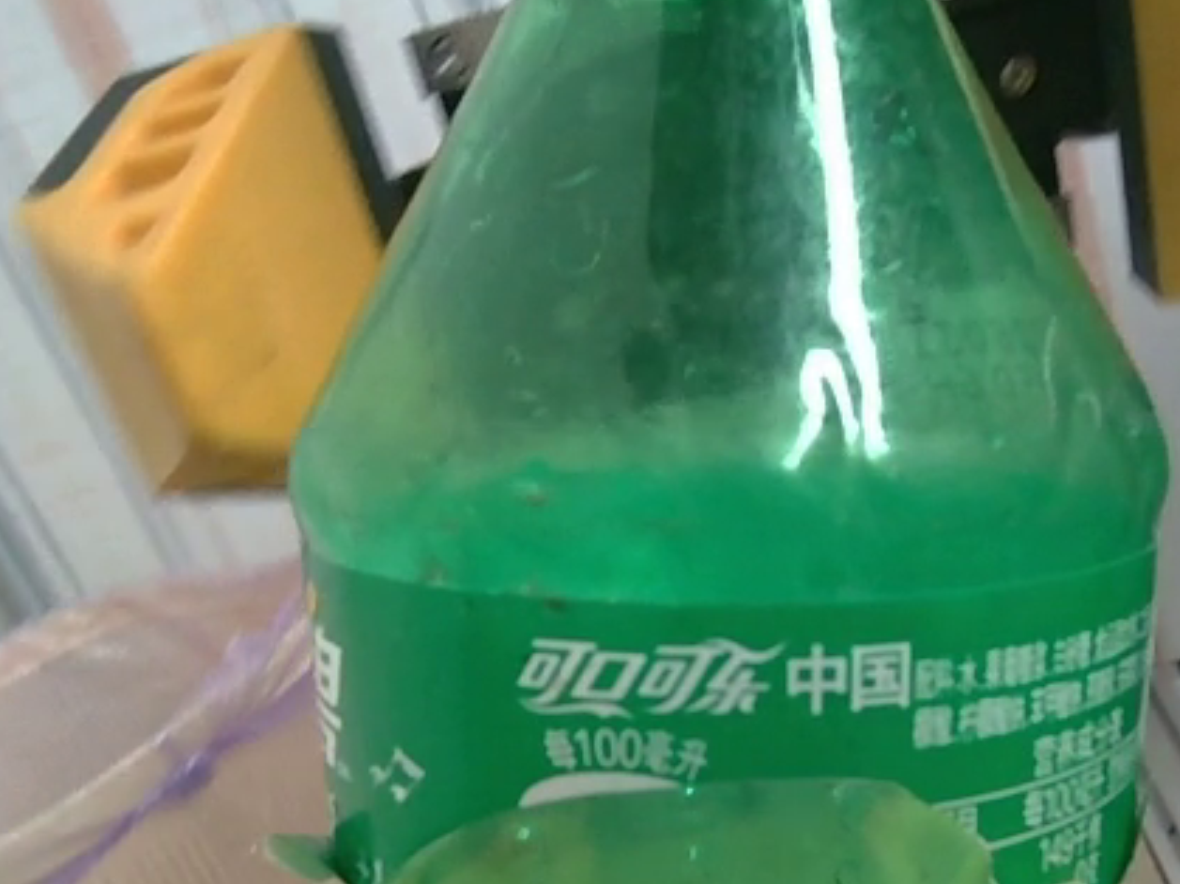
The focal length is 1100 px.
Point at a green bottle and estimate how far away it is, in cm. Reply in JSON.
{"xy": [733, 451], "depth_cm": 5.6}
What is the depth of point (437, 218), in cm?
6.6
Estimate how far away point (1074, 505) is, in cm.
6.1
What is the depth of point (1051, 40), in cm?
15.0
